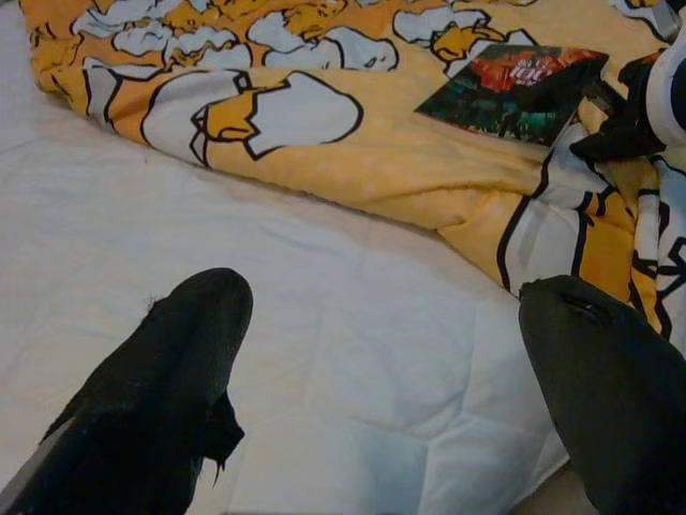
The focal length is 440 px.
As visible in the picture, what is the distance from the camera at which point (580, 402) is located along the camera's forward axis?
75 mm

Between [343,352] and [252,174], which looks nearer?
[343,352]

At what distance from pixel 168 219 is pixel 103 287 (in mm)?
84

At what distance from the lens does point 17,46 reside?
2.256 feet

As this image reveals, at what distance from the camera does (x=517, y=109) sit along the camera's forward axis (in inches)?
16.56

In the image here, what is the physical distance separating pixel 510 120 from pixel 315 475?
346 millimetres

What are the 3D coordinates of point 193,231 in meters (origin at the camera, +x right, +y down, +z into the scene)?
(-0.141, -0.027, 0.400)

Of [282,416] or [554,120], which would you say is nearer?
[282,416]

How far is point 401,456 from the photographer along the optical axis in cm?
28.4

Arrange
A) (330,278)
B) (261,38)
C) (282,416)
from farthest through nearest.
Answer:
(261,38) → (330,278) → (282,416)

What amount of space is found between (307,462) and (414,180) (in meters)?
0.216

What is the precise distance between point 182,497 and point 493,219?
29.3 cm

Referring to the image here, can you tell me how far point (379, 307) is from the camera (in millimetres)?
333

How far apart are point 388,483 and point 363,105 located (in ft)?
1.119

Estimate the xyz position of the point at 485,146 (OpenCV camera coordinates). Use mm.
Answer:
(126, -103, 395)

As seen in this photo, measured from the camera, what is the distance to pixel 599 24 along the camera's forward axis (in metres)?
0.532

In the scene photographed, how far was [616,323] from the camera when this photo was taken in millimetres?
72

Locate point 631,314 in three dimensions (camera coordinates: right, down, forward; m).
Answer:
(0.049, 0.009, 0.074)

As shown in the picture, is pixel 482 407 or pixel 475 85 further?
pixel 475 85

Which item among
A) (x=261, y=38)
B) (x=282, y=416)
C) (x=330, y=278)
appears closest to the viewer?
(x=282, y=416)

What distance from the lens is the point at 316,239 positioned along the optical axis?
1.240 ft

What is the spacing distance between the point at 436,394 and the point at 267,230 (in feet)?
0.658

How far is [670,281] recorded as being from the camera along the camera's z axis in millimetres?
298
